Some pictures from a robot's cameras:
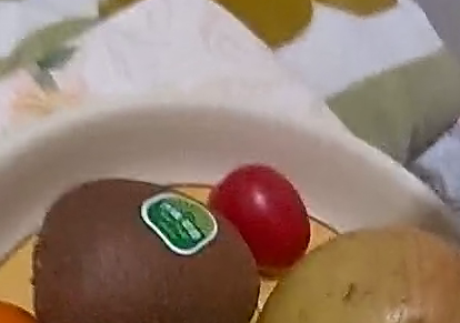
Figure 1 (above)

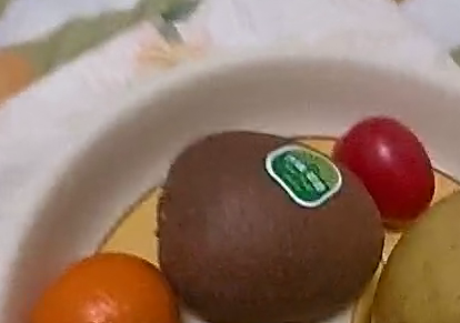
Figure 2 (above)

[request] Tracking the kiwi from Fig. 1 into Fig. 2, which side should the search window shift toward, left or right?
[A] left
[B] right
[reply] [B]
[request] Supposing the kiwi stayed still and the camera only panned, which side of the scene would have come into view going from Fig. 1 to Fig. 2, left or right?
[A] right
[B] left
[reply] [B]
